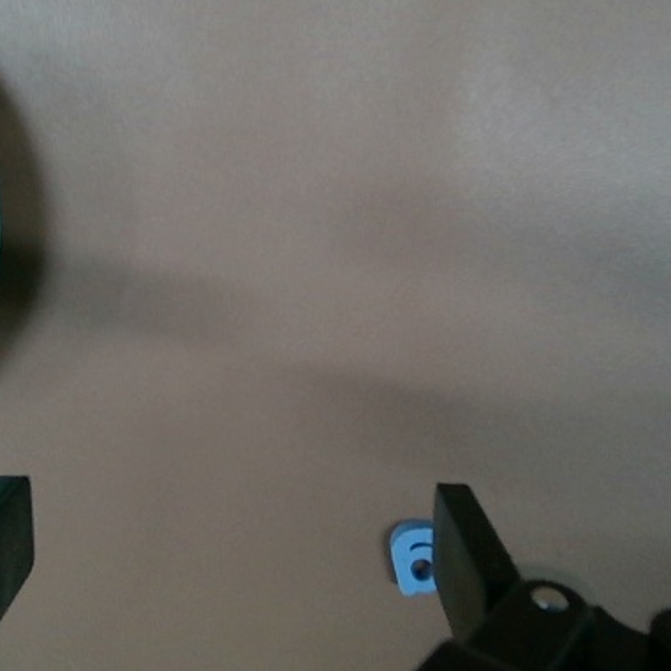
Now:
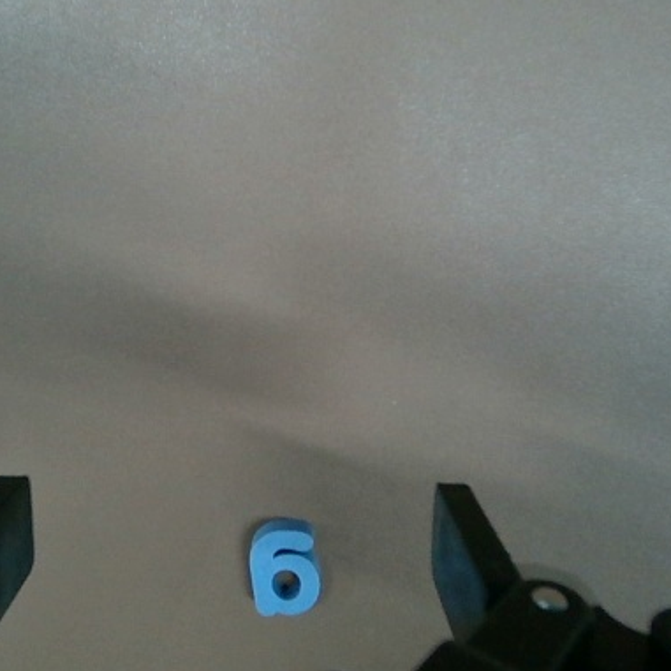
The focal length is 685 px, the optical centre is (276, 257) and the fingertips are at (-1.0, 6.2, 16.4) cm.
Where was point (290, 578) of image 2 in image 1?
[423, 564]
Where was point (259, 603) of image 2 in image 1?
[402, 586]
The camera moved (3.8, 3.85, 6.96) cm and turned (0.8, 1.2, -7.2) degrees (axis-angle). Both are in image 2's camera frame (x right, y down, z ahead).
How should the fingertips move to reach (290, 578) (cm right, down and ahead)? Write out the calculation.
Same point in image 1: (423, 564)
Lens distortion: small
With the camera's turn undone = (423, 564) rotated by (-0.8, -1.2, 7.2) degrees = (369, 590)
Disparity in x = 369 - 290 = 79 px
Pixels from centre = 369 - 276 = 93 px
Depth = (focal length * move right - pixels from centre * move ahead) / disparity = (685 * 3.8 - 93 * 6.96) / 79 = (2603 - 647.28) / 79 = 1955.72 / 79 = 24.8 cm
Right of the camera = (x - centre x) * depth / focal length = (290 - 276) * 24.8 / 685 = 0.5 cm
Down from the camera = (y - centre y) * depth / focal length = (578 - 257) * 24.8 / 685 = 11.6 cm
Offset = (right, down, depth) - fingertips = (0.5, 11.6, 24.8) - (-1.0, 6.2, 16.4) = (1.5, 5.4, 8.4) cm
Is that point where the fingertips would close? no
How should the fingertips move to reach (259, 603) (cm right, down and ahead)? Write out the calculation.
Same point in image 1: (402, 586)
Lens distortion: small
With the camera's turn undone = (402, 586) rotated by (-0.8, -1.2, 7.2) degrees = (345, 609)
Disparity in x = 345 - 259 = 86 px
Pixels from centre = 345 - 276 = 69 px
Depth = (focal length * move right - pixels from centre * move ahead) / disparity = (685 * 3.8 - 69 * 6.96) / 86 = (2603 - 480.24) / 86 = 2122.76 / 86 = 24.7 cm
Right of the camera = (x - centre x) * depth / focal length = (259 - 276) * 24.7 / 685 = -0.6 cm
Down from the camera = (y - centre y) * depth / focal length = (603 - 257) * 24.7 / 685 = 12.5 cm
Offset = (right, down, depth) - fingertips = (-0.6, 12.5, 24.7) - (-1.0, 6.2, 16.4) = (0.4, 6.3, 8.3) cm
Is that point where the fingertips would close? no
